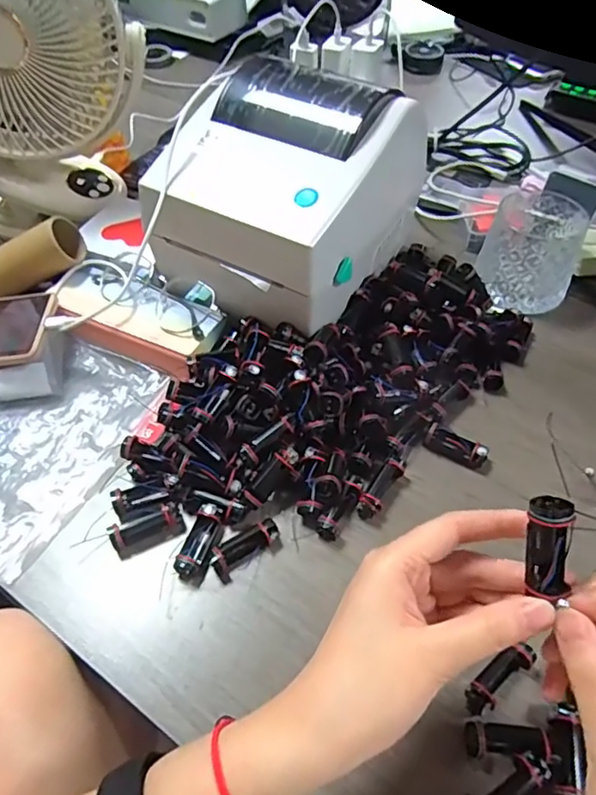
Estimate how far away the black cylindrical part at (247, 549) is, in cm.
38.3
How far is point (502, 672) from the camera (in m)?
0.324
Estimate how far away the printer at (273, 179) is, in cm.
48.7
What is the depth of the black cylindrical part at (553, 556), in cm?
24.7
